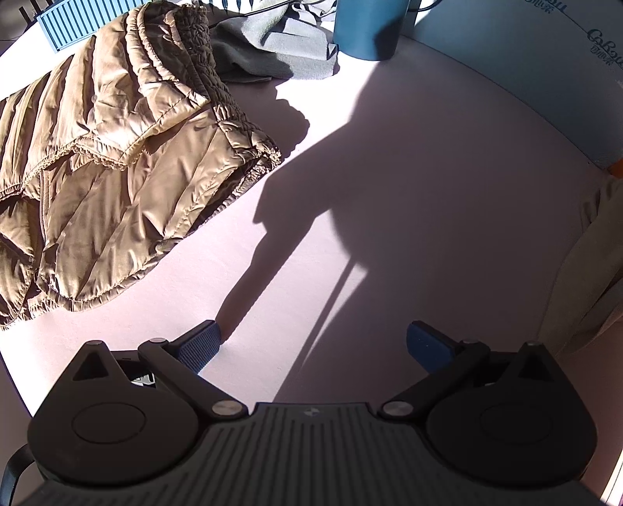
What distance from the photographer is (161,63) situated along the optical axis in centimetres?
14.3

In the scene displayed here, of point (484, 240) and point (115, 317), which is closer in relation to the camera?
point (115, 317)

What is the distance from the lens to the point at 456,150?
205mm

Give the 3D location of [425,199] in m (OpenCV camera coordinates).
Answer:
(0.077, -0.037, 0.186)

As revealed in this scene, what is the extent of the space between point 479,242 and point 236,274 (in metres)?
0.163

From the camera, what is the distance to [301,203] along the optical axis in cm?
17.8

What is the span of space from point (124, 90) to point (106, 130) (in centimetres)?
3.4

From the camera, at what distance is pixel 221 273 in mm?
160

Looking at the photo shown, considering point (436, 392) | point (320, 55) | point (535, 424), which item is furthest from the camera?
point (320, 55)

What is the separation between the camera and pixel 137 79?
5.61 inches

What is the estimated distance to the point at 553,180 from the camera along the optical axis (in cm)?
21.1

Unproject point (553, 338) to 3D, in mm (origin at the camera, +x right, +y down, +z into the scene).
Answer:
(180, 64, 155)

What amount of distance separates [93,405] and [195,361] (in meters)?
0.056

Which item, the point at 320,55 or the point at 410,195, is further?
the point at 320,55

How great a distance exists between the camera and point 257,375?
0.144 m

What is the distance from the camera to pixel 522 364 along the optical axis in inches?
2.68

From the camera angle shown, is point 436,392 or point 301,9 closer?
point 436,392

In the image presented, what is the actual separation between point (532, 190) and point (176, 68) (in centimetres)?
30.3

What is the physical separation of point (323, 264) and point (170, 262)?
91 mm

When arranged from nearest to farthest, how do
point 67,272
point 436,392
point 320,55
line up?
point 436,392 < point 67,272 < point 320,55

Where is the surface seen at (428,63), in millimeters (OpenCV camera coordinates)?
(125, -203, 245)

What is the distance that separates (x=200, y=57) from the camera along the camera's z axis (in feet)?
0.570

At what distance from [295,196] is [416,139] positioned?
0.358 ft
